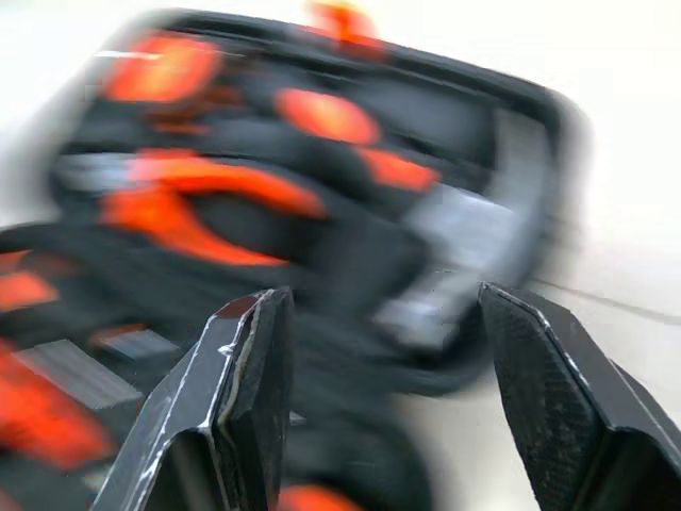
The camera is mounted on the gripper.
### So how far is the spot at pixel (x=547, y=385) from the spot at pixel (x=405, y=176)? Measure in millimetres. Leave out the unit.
122

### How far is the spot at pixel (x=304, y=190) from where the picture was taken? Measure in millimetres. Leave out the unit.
175

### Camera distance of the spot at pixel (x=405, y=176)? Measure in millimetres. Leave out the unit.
178

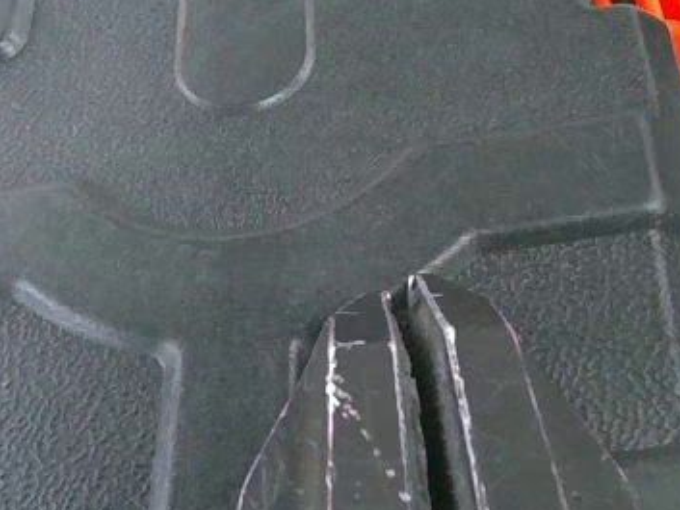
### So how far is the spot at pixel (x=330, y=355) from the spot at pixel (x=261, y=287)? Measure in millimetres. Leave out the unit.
25

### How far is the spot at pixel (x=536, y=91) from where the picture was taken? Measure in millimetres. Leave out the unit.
115

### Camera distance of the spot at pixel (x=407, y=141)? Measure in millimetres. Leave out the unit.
113

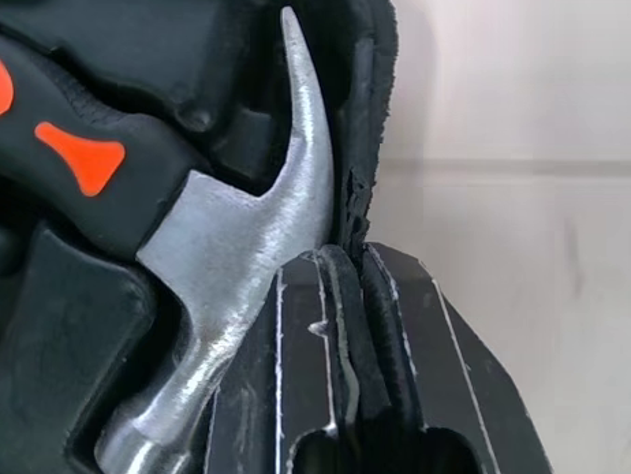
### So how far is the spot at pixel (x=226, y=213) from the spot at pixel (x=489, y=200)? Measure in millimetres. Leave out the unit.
62

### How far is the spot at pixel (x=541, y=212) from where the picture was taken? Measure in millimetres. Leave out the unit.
124

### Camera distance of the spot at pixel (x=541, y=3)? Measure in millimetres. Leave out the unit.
132

